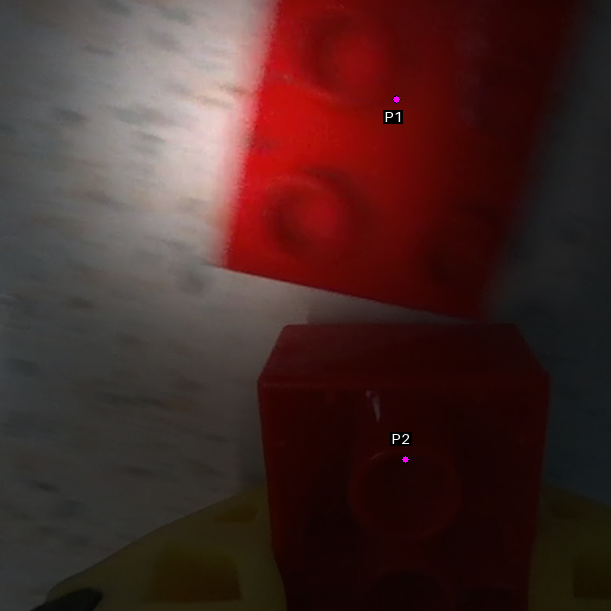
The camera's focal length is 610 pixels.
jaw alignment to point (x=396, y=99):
left 2 mm / up 62 mm
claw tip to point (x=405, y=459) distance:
33 mm
